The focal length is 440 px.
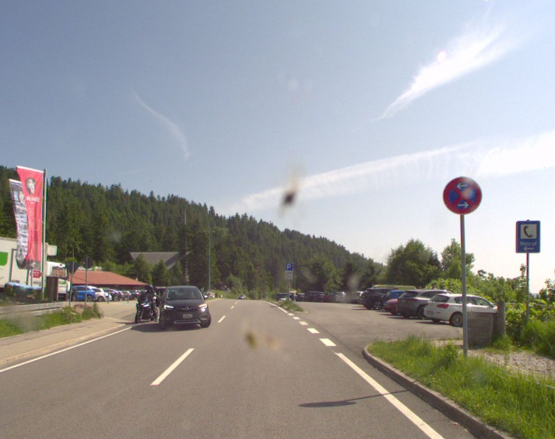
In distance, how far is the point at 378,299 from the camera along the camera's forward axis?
31631mm

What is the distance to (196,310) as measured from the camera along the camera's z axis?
15.7m

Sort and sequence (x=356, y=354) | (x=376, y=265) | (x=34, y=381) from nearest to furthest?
(x=34, y=381)
(x=356, y=354)
(x=376, y=265)

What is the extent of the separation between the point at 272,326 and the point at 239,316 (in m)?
6.60

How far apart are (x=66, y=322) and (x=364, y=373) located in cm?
1373

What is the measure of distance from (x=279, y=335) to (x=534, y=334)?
708cm

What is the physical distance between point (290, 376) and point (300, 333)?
21.2 ft

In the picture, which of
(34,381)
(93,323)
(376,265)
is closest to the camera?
(34,381)

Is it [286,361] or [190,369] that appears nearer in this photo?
[190,369]

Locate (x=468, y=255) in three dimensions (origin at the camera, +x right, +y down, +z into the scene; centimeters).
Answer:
(2336, 456, 5509)

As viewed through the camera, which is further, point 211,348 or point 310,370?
point 211,348

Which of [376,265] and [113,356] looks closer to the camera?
[113,356]

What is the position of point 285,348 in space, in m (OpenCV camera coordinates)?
(0.18, 3.08, 10.31)

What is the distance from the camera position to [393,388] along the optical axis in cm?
608

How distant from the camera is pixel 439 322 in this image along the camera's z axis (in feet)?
66.0

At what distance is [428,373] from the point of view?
19.9ft

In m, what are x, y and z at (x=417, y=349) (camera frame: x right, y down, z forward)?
(2.46, 2.29, 7.67)

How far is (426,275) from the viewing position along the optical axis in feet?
188

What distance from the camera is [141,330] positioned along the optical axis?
50.8 ft

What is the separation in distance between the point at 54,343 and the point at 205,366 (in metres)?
5.89

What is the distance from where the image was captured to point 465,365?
234 inches

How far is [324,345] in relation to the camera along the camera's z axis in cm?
1076

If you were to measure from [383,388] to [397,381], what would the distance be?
519 mm
